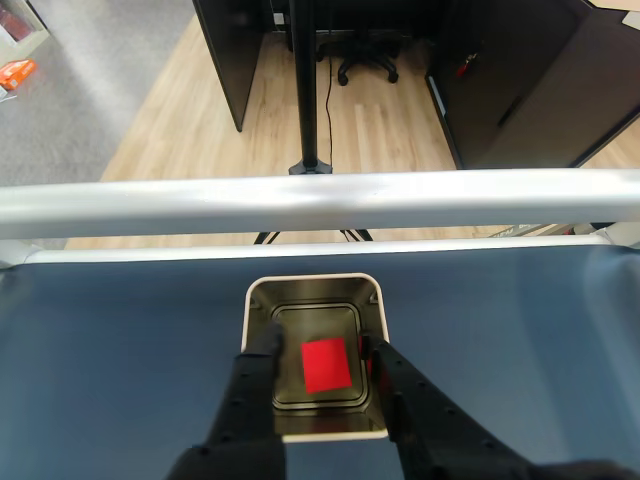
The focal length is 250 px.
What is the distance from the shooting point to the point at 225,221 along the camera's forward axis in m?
0.19

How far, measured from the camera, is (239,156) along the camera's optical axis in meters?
1.48

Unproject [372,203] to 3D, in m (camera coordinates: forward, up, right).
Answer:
(0.179, 0.026, 0.043)

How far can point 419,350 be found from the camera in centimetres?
22.0

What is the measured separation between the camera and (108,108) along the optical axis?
1646 millimetres

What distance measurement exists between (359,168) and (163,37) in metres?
1.88

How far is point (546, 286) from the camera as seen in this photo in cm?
23.4

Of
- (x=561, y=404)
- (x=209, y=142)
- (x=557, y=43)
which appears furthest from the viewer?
(x=209, y=142)

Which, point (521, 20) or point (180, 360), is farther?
point (521, 20)

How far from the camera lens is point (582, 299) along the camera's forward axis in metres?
0.23

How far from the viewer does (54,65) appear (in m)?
1.82

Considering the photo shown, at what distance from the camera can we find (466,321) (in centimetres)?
22.6

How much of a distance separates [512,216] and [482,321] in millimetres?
100

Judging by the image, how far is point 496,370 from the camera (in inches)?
8.37

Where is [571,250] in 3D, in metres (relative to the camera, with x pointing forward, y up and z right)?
(0.246, -0.011, 0.261)

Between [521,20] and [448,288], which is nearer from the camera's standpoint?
[448,288]

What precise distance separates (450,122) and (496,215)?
1.74 meters

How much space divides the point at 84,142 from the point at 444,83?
2.37 metres

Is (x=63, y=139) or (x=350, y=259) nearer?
(x=350, y=259)

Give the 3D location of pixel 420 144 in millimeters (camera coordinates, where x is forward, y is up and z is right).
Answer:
(1570, 610, 687)

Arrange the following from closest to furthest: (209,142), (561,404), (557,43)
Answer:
(561,404) < (557,43) < (209,142)

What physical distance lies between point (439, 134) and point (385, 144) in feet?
1.20

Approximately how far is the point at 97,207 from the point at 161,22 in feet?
8.88
